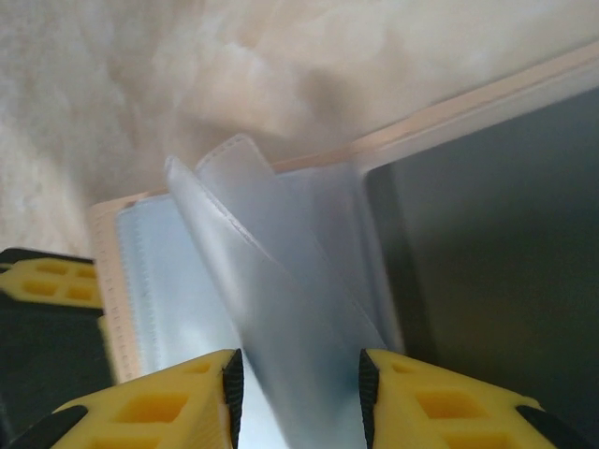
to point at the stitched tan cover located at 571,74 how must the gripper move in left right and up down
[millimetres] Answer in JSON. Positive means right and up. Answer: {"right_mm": 52, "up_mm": 69}
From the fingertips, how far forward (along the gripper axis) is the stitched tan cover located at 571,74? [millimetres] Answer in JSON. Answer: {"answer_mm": 8}
